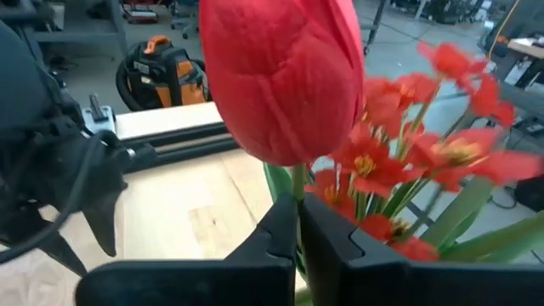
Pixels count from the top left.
Estimate how far from the lens the red tulip at (285, 76) is. (in m)
0.07
Compare the spot at pixel (335, 91) with the spot at pixel (150, 76): which one is closer to the camera?
spot at pixel (335, 91)
What's the depth of the spot at pixel (128, 19) in this frame? (in m)
3.37
Which one's nearer, the spot at pixel (521, 30) or the spot at pixel (171, 83)?
spot at pixel (171, 83)
What depth does the camera see the spot at pixel (133, 51) at? (in m)
1.52
How far from the camera would you say the spot at pixel (332, 223) is? (in m)
0.08
